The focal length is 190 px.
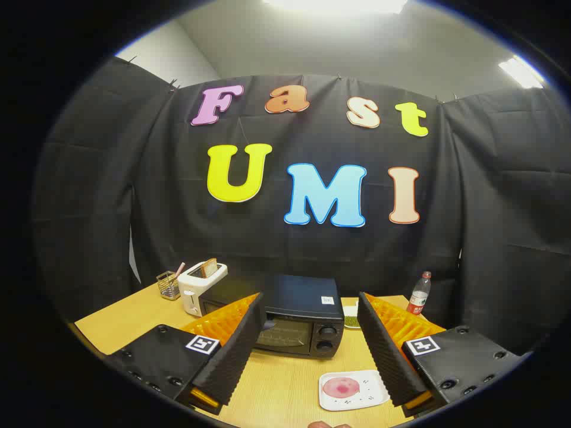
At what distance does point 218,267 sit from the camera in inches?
26.73

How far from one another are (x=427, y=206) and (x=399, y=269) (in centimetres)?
37.3

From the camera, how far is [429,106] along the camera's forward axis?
0.73 meters

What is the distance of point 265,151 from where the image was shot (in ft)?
2.83

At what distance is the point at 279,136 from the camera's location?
85.7 centimetres

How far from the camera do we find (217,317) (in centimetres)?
9.9

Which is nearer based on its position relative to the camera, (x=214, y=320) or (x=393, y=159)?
(x=214, y=320)

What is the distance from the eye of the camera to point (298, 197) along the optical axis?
84.1cm

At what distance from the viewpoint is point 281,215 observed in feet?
2.79

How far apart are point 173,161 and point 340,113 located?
916mm

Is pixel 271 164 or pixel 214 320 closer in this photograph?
pixel 214 320

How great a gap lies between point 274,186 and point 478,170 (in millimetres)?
999

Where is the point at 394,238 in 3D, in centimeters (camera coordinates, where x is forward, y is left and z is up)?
(77.2, -48.6, -12.3)

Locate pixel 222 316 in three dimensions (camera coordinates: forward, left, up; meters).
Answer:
(0.101, 0.042, -0.071)

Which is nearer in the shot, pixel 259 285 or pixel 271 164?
pixel 259 285

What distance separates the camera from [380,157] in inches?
31.26

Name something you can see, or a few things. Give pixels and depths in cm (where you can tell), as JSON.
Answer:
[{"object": "small container", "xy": [351, 318], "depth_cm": 54.2}, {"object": "bottle", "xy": [419, 294], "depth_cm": 47.4}, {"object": "wooden table", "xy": [288, 386]}, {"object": "toaster oven", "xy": [297, 324], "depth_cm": 33.5}, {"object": "white plate", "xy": [351, 390]}]

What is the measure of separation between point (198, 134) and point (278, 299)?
3.258 ft
